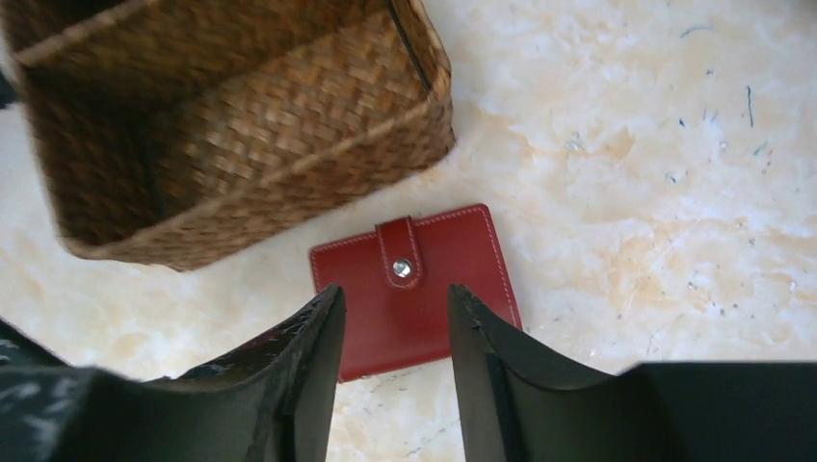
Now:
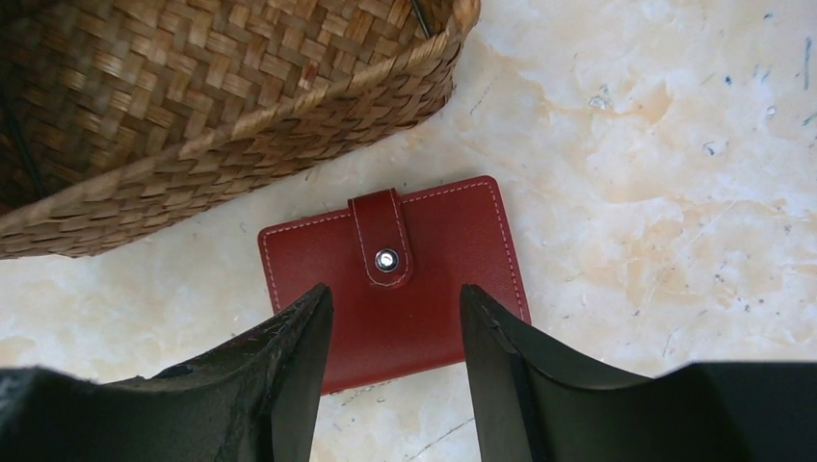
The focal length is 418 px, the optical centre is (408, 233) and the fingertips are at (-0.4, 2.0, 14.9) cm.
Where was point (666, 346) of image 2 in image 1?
[649, 346]
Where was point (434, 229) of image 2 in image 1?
[440, 245]
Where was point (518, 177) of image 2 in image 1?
[510, 206]
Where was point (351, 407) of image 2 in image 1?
[378, 394]
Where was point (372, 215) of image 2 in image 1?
[392, 235]
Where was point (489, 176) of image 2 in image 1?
[483, 204]
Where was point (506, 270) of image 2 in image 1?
[497, 276]
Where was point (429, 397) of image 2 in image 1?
[442, 387]
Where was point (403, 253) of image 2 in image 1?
[415, 262]
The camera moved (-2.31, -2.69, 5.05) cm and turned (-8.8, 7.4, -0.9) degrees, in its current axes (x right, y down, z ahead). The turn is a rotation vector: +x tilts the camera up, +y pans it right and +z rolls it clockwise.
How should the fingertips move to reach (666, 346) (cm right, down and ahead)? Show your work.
In image 1: (649, 346)
Lens distortion: small
Without the rotation = (649, 346) rotated by (8.8, -7.4, 0.9) degrees = (575, 278)
Shift in x = 575 - 666 = -91 px
Pixels from centre = 575 - 408 = 167 px
Depth = (focal length * move right - pixels from centre * move ahead) / shift = (418 * (-2.31) - 167 * 5.05) / (-91) = (-965.58 - 843.35) / (-91) = -1808.93 / (-91) = 19.9 cm
Right of the camera ~ 12.4 cm
Down from the camera ~ 5.5 cm
From the fingertips = (right, down, depth) - fingertips = (12.4, 5.5, 19.9) - (-0.4, 2.0, 14.9) = (12.8, 3.5, 5.0) cm
If I closed now, would that point be between the fingertips? no
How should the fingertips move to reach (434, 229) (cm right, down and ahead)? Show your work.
In image 1: (440, 245)
Lens distortion: small
Without the rotation = (440, 245) rotated by (8.8, -7.4, 0.9) degrees = (386, 181)
Shift in x = 386 - 434 = -48 px
Pixels from centre = 386 - 408 = -22 px
Depth = (focal length * move right - pixels from centre * move ahead) / shift = (418 * (-2.31) - (-22) * 5.05) / (-48) = (-965.58 - (-111.1)) / (-48) = -854.48 / (-48) = 17.8 cm
Right of the camera = (x - centre x) * depth / focal length = (434 - 408) * 17.8 / 418 = 1.1 cm
Down from the camera = (y - centre y) * depth / focal length = (229 - 233) * 17.8 / 418 = -0.2 cm
From the fingertips = (right, down, depth) - fingertips = (1.1, -0.2, 17.8) - (-0.4, 2.0, 14.9) = (1.5, -2.2, 2.9) cm
If I closed now, would that point be between the fingertips? no
